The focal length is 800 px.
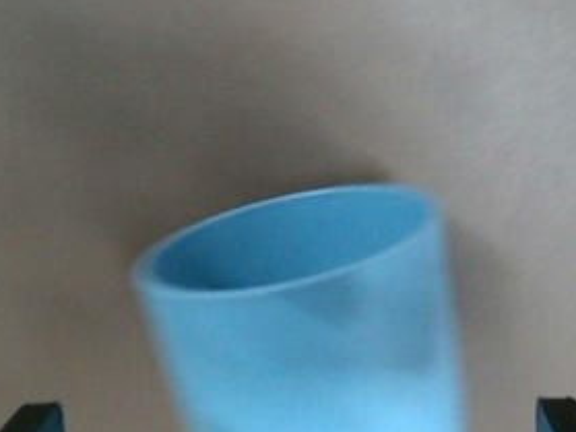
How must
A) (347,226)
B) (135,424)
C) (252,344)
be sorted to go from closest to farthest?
(252,344) → (347,226) → (135,424)

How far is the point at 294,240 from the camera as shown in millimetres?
233

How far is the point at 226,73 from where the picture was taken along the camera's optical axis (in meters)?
0.233

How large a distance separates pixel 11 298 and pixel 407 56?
14.1cm

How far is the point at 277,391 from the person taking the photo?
179 mm

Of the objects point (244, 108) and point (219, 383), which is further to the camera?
point (244, 108)

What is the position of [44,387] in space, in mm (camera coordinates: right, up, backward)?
(-74, -52, -260)

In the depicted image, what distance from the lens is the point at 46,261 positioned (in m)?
0.251

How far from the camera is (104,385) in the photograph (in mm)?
257

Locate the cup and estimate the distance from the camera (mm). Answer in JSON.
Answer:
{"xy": [331, 416], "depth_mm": 181}

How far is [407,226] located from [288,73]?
0.056 meters

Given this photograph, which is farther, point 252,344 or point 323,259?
point 323,259

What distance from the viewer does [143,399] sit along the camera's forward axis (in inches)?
10.11

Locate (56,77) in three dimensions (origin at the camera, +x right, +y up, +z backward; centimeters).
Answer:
(-6.8, 4.1, -23.9)

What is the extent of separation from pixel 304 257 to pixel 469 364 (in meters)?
0.061

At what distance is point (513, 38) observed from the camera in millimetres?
221

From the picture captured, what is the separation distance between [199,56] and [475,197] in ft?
0.298

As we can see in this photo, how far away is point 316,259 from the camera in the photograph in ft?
0.764
